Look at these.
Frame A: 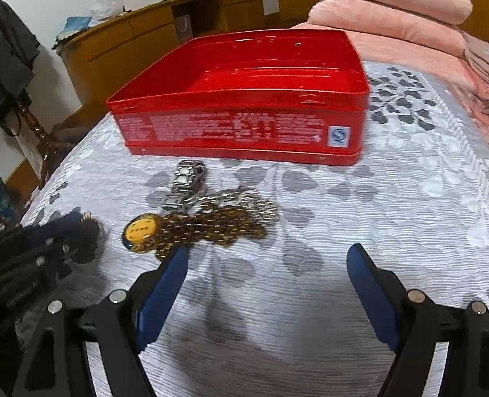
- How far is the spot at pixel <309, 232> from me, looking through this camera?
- Measured from the camera, the spot at pixel <309, 232> is 6.2 inches away.
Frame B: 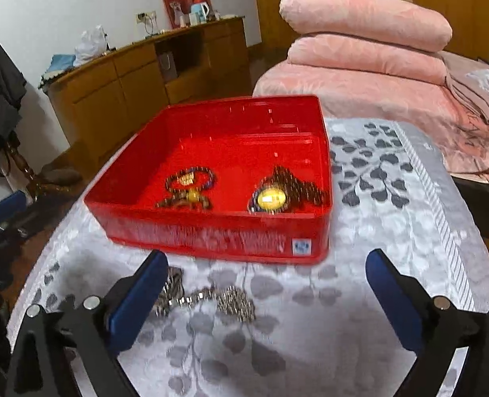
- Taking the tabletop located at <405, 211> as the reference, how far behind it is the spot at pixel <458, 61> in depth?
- The camera's distance to the spot at pixel <458, 61> is greater than its distance to the tabletop located at <405, 211> by 29.2 inches.
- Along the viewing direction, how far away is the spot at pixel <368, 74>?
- The z-distance from the camera to the spot at pixel <368, 74> is 27.7 inches.
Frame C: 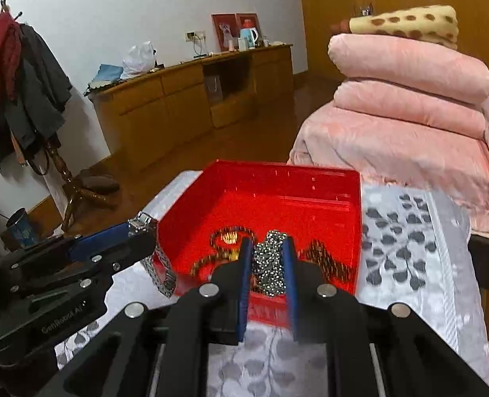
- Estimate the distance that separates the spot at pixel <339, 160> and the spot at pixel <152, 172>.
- The actual distance between the spot at pixel <339, 160> and the spot at pixel <152, 172> is close to 52.3 inches.
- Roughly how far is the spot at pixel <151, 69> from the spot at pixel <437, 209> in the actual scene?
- The distance of the spot at pixel <151, 69> from the spot at pixel <437, 209> is about 70.4 inches.
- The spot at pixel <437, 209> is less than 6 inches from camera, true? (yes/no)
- no
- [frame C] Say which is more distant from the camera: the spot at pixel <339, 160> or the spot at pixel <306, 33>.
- Of the two, the spot at pixel <339, 160> and the spot at pixel <306, 33>, the farther is the spot at pixel <306, 33>.
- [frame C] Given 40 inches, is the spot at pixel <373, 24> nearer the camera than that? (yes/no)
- yes
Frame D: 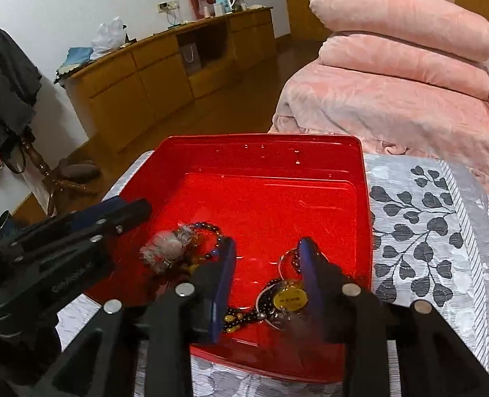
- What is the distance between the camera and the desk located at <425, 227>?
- The desk located at <425, 227> is at a depth of 8.1 inches.
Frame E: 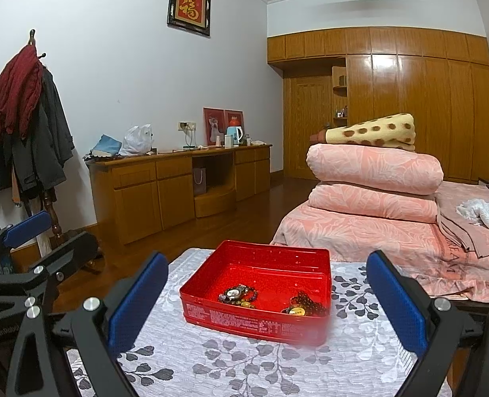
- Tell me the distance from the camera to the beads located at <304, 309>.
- The z-distance from the camera to the beads located at <304, 309> is 15.4 inches.
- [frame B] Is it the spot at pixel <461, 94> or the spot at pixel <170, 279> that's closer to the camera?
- Comparing the spot at pixel <461, 94> with the spot at pixel <170, 279>, the nearer to the camera is the spot at pixel <170, 279>.
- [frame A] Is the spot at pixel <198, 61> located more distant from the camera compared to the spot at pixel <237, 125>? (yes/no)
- yes
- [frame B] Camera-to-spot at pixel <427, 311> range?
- The spot at pixel <427, 311> has a depth from the camera of 2.2 inches.
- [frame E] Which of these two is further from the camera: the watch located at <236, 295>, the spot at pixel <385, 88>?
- Between the watch located at <236, 295> and the spot at pixel <385, 88>, the greater distance from the camera belongs to the spot at pixel <385, 88>.
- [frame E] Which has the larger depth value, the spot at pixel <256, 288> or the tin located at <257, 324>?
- Given the spot at pixel <256, 288> and the tin located at <257, 324>, the farther one from the lens is the spot at pixel <256, 288>.
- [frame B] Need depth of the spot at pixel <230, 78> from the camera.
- The depth of the spot at pixel <230, 78> is 89.3 inches.
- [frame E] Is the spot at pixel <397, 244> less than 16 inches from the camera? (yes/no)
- no
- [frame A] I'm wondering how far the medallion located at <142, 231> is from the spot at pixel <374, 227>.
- From the spot at pixel <374, 227> to the medallion located at <142, 231> it is 6.5 inches.
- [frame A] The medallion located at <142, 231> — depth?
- The image puts the medallion located at <142, 231> at a depth of 6.7 inches.
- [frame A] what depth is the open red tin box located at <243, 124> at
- The range from the camera to the open red tin box located at <243, 124> is 7.3 inches.
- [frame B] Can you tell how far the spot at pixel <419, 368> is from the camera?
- Measured from the camera, the spot at pixel <419, 368> is 1.5 inches away.
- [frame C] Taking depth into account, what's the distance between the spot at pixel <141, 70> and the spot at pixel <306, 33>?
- distance from the spot at pixel <141, 70> to the spot at pixel <306, 33> is roughly 120.6 inches
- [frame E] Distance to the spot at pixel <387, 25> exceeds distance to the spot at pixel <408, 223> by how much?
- Measured from the camera, the spot at pixel <387, 25> sits behind the spot at pixel <408, 223> by 59.0 inches.
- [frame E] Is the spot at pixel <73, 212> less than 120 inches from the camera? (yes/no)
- yes
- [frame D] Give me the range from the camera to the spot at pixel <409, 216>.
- From the lens, the spot at pixel <409, 216> is about 8.7 inches away.
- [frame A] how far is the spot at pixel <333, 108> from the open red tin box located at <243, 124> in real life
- The direct distance between the open red tin box located at <243, 124> and the spot at pixel <333, 108> works out to 2.8 inches.
